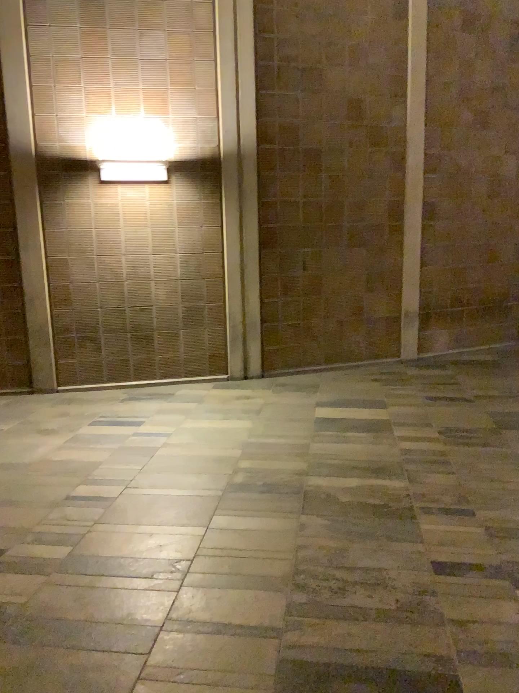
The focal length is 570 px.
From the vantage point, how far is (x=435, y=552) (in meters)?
2.59

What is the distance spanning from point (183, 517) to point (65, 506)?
0.69 m

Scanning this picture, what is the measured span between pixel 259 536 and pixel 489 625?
1.09 meters

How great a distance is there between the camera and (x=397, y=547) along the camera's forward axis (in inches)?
104

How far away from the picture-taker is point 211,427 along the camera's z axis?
443cm

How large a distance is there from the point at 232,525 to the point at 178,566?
42 cm

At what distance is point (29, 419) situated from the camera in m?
4.65

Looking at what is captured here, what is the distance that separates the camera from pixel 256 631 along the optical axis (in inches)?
83.2

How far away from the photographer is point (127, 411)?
15.9ft

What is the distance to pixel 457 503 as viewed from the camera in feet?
10.0

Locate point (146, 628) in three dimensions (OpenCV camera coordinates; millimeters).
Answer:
(-420, 1078, 2143)

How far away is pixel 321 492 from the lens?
325 centimetres

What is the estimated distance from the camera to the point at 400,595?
2295 mm

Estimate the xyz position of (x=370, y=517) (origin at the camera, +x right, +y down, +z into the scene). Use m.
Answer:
(0.57, 0.91, 2.94)

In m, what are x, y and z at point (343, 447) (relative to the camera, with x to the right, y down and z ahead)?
(0.58, 0.74, 3.95)

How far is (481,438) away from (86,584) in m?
2.81

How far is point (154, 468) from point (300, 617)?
170 cm
